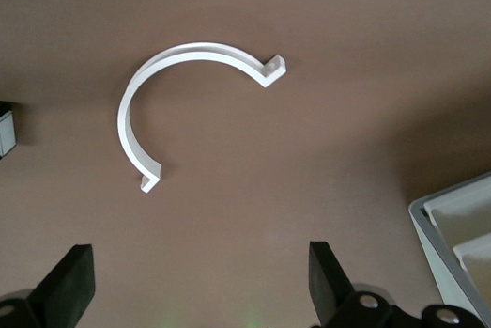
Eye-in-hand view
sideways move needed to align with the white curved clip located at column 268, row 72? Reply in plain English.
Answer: It comes to 4.7 cm to the right.
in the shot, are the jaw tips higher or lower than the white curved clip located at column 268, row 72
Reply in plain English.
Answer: The jaw tips are lower in the shot.
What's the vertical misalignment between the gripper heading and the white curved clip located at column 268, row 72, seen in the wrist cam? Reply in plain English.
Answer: 8.3 cm up.
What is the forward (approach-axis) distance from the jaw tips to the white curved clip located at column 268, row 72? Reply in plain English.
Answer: Around 17.1 cm to go.
